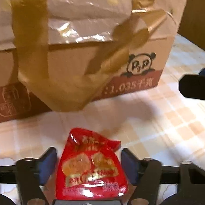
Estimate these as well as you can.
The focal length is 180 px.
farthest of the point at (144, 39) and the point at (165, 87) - the point at (165, 87)
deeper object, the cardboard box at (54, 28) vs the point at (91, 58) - the point at (91, 58)
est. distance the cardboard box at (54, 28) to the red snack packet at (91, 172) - 0.12 m
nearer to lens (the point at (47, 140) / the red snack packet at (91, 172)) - the red snack packet at (91, 172)
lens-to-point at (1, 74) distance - 0.14 m
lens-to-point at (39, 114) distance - 0.20 m
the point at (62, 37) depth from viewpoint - 0.14 m
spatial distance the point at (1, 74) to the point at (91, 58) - 0.09 m
